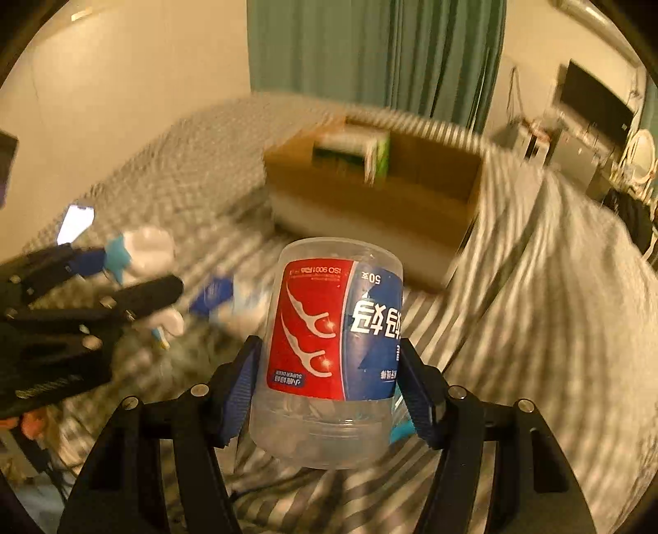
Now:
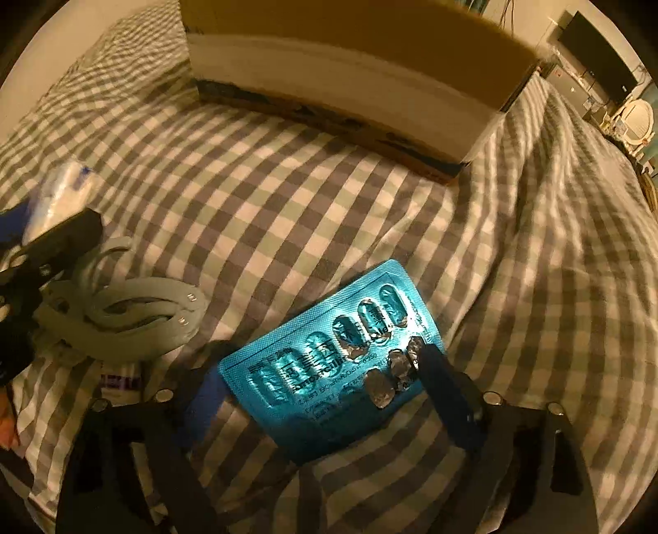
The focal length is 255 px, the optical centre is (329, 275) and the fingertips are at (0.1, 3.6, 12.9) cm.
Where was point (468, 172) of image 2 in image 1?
[449, 287]
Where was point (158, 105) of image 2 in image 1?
[247, 228]
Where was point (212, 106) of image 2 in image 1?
[286, 236]
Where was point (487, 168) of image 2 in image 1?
[464, 280]
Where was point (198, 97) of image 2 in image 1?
[275, 227]
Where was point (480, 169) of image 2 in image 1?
[458, 283]
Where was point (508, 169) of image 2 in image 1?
[481, 277]
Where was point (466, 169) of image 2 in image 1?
[447, 286]
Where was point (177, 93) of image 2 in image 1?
[259, 220]
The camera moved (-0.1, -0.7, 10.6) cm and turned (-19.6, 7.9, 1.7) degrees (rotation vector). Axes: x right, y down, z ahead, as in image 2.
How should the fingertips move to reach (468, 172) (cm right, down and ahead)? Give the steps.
In image 1: (449, 287)
Lens distortion: too large to triangulate
Estimated depth ~ 13.4 cm
Right of the camera ~ 8.8 cm
Down from the camera ~ -6.5 cm
From the fingertips = (right, down, depth) - fingertips = (8.8, -6.5, 13.4) - (0.1, 3.6, 12.9) = (8.7, -10.1, 0.5) cm
Between the fingers? no
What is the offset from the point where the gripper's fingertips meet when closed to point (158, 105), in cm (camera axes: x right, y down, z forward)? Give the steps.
In image 1: (247, 228)
Lens distortion: too large to triangulate
Estimated depth ~ 13.7 cm
Right of the camera ~ -14.0 cm
Down from the camera ~ -14.0 cm
From the fingertips = (right, down, depth) - fingertips = (-14.0, -14.0, 13.7) - (0.1, 3.6, 12.9) = (-14.1, -17.6, 0.8) cm
Between the fingers? no
